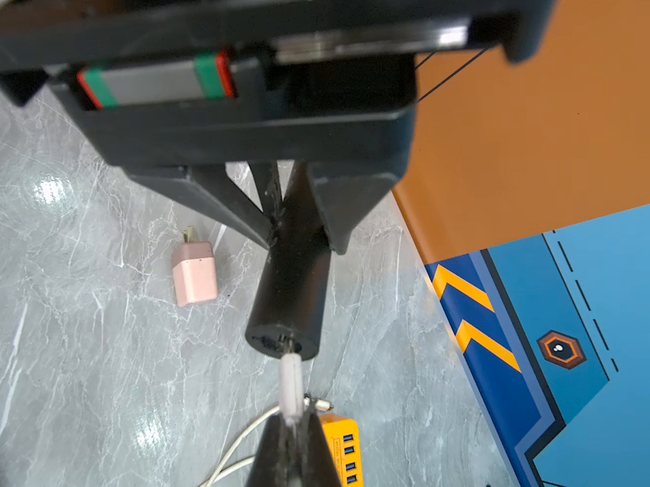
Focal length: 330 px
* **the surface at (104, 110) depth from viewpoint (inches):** 2.4
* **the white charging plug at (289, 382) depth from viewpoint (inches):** 3.7
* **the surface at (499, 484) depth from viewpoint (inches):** 18.7
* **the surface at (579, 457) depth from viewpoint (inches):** 18.3
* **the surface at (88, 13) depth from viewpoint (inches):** 2.1
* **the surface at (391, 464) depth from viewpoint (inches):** 14.8
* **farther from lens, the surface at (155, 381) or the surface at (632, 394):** surface at (632, 394)
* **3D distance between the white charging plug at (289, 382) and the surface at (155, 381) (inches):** 8.4
